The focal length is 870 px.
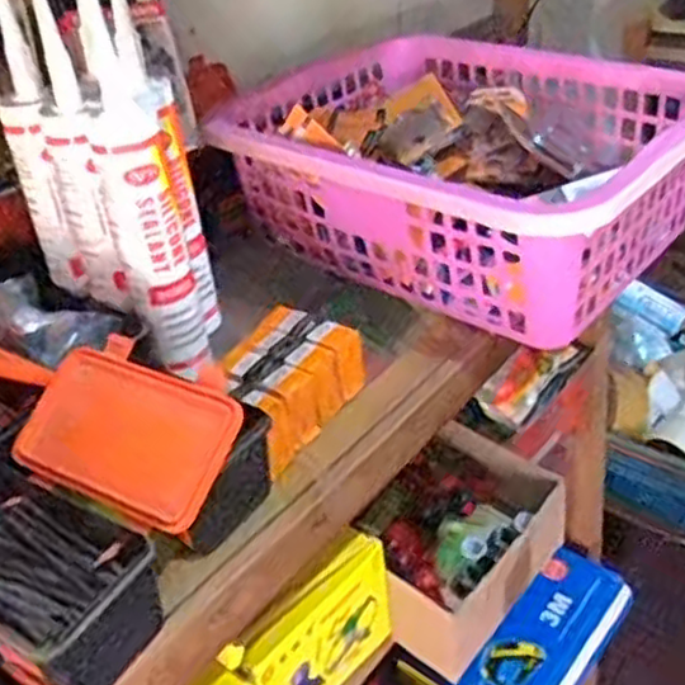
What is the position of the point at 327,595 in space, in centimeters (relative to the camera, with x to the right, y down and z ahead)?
(-1.0, 19.6, 70.5)

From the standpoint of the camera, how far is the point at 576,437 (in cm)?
99.5

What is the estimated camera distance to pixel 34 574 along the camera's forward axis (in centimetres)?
49.6

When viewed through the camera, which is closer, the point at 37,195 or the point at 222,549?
the point at 222,549

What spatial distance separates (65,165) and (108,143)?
2.09 inches

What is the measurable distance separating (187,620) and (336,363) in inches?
7.58

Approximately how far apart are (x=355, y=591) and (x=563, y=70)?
503 millimetres

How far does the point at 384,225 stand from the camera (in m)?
0.692

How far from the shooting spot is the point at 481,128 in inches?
30.30

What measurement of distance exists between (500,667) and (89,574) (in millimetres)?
602

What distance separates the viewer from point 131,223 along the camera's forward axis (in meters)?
0.613

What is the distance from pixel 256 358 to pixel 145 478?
136 millimetres

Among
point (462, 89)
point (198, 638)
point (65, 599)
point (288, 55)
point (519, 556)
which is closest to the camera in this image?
point (65, 599)

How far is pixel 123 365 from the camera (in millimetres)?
554

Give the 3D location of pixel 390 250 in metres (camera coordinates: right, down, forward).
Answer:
(0.040, -0.076, 0.712)

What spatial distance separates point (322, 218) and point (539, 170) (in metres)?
0.204

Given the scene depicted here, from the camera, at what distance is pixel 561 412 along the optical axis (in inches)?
39.09

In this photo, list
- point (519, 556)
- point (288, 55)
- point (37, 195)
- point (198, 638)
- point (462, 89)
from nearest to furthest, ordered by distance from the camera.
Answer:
point (198, 638), point (37, 195), point (519, 556), point (462, 89), point (288, 55)

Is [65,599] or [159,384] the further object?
[159,384]

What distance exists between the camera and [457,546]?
0.848 meters

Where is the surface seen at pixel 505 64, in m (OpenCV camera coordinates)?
(0.163, -0.279, 0.837)

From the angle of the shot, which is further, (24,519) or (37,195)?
(37,195)

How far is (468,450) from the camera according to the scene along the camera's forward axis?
0.888m
